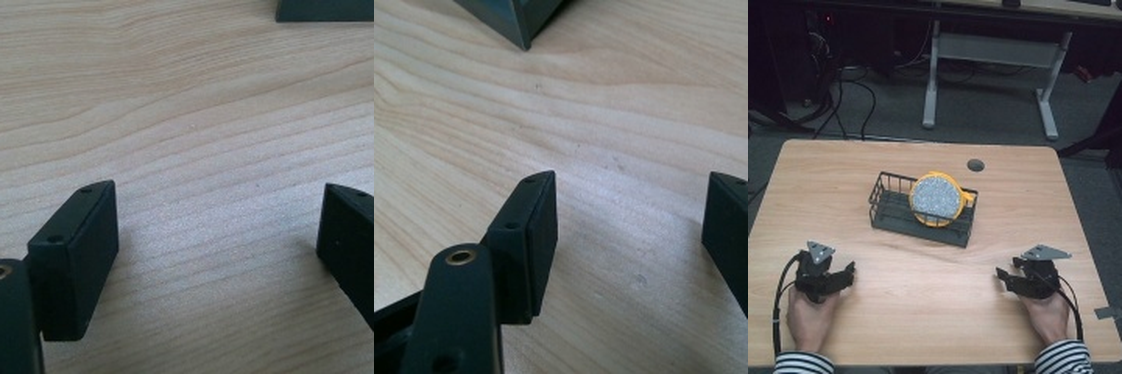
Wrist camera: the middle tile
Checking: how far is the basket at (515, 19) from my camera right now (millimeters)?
152 millimeters

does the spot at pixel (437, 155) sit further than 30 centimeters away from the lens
nope

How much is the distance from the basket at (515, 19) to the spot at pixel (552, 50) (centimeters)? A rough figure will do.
2 centimeters

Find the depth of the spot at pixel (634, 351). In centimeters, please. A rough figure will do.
9 centimeters

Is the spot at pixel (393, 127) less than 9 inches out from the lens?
yep

